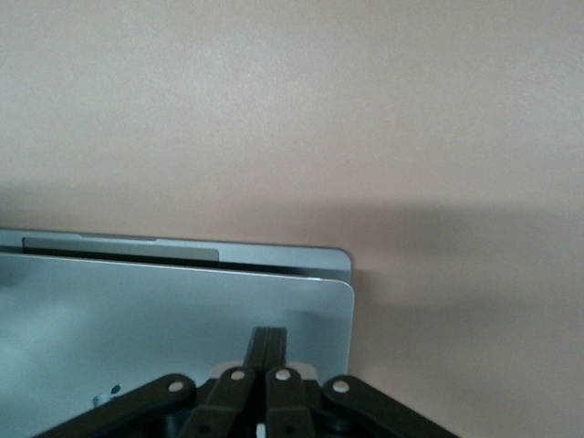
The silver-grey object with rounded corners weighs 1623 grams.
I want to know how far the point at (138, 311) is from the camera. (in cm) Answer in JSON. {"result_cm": 23.5}
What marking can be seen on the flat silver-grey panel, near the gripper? A small dark oval mark
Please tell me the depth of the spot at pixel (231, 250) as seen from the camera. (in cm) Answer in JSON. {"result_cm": 22.5}
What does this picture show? A black gripper is in front of a thin silver-grey object with rounded corners, which looks like a laptop, on a plain beige surface.
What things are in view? A black gripper, a silver laptop-like object, a beige surface
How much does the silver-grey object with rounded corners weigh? 1623 grams
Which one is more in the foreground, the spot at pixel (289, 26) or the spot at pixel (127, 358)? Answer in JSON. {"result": "spot at pixel (289, 26)"}
